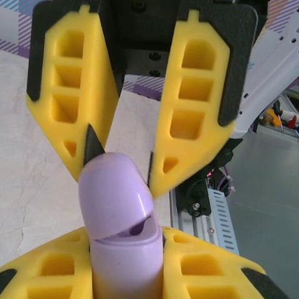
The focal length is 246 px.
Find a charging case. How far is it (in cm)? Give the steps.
Pixel: (118, 212)
Edges: (87, 232), (158, 221)
Span in pixels = √((158 − 87)² + (232 − 221)²) = 72 px
True span ≈ 1.9 cm
Depth = focal length × true span ÷ span in pixels = 246 × 1.9 ÷ 72 = 6.5 cm
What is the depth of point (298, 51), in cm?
32.8
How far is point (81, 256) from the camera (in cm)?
6.7
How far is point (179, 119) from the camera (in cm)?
8.7
